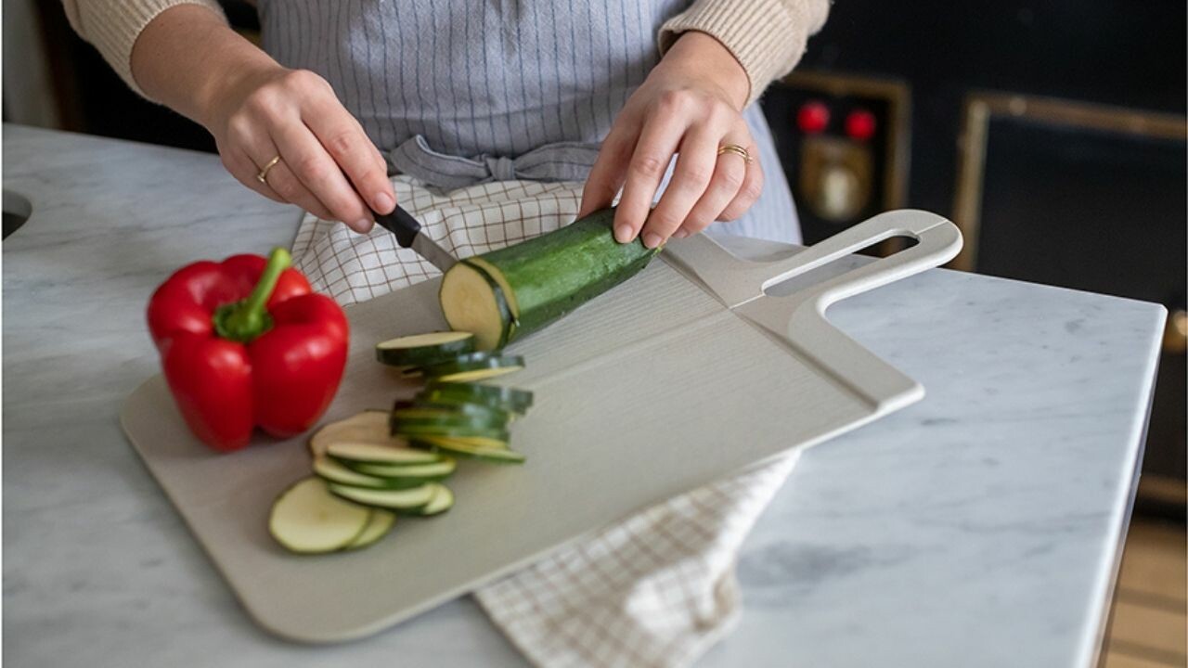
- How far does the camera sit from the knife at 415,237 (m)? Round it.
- About 1.13 metres from the camera.
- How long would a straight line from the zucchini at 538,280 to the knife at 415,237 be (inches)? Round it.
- Around 3 inches, point to point.
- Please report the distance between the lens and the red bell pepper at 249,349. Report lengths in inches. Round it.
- Close to 39 inches.
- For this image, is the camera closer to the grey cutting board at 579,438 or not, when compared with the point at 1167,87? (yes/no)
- yes
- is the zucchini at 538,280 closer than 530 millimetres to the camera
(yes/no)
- no
